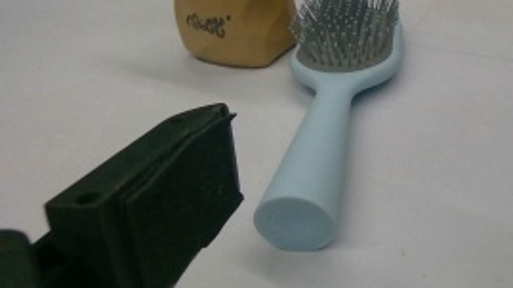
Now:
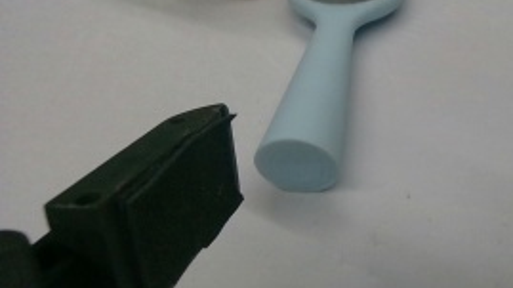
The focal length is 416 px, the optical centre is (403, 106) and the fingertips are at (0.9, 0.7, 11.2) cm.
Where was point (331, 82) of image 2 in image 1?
[329, 144]
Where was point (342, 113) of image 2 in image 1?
[339, 173]
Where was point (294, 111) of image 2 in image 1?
[293, 170]
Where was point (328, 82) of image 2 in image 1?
[326, 144]
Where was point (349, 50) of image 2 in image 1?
[347, 114]
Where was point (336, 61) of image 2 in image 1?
[334, 125]
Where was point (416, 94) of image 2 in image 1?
[412, 155]
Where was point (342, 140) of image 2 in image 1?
[339, 199]
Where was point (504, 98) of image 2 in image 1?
[497, 156]
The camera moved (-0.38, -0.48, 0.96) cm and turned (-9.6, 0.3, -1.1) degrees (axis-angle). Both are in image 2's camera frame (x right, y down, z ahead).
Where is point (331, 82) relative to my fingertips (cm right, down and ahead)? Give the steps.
Same point in image 1: (329, 144)
Lens distortion: small
With the camera's turn undone = (329, 144) rotated by (9.6, -0.3, 1.1) degrees = (327, 73)
Shift in y = 73 − 82 = -9 px, too small to triangulate
Depth by eye ≈ 17.3 cm
Right of the camera = (x − centre x) × depth / focal length = (331 − 403) × 17.3 / 416 = -3.0 cm
Down from the camera = (y − centre y) × depth / focal length = (82 − 106) × 17.3 / 416 = -1.0 cm
From the fingertips = (right, down, depth) − fingertips = (-3.0, -1.0, 17.3) − (0.9, 0.7, 11.2) = (-3.9, -1.7, 6.1) cm
Between the fingers? no
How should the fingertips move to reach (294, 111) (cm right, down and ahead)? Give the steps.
Same point in image 1: (293, 170)
Lens distortion: small
With the camera's turn undone = (293, 170) rotated by (9.6, -0.3, 1.1) degrees = (291, 98)
Shift in y = 98 − 111 = -13 px
Pixels from centre = 98 − 106 = -8 px
Depth = (focal length × move down − pixels from centre × move ahead) / shift = (416 × (-0.48) − (-8) × 0.96) / (-13) = (-199.68 − (-7.68)) / (-13) = -192 / (-13) = 14.8 cm
Right of the camera = (x − centre x) × depth / focal length = (294 − 403) × 14.8 / 416 = -3.9 cm
Down from the camera = (y − centre y) × depth / focal length = (111 − 106) × 14.8 / 416 = 0.2 cm
From the fingertips = (right, down, depth) − fingertips = (-3.9, 0.2, 14.8) − (0.9, 0.7, 11.2) = (-4.8, -0.5, 3.6) cm
Between the fingers? no
